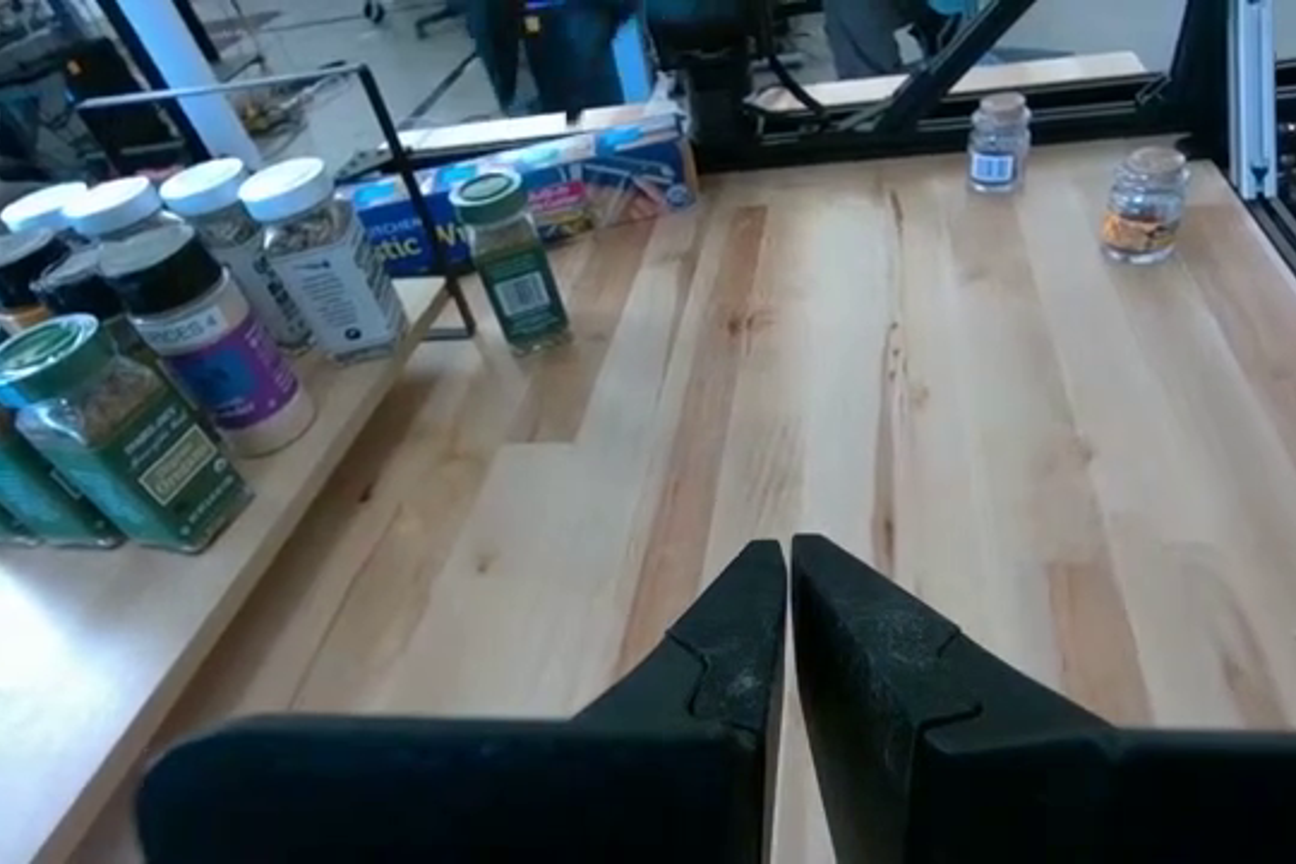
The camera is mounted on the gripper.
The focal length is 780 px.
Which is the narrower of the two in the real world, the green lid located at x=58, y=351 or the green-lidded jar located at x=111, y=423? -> the green lid
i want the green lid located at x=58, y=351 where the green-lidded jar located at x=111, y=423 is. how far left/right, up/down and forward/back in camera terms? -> right by 0.009 m, down by 0.027 m, forward by 0.015 m
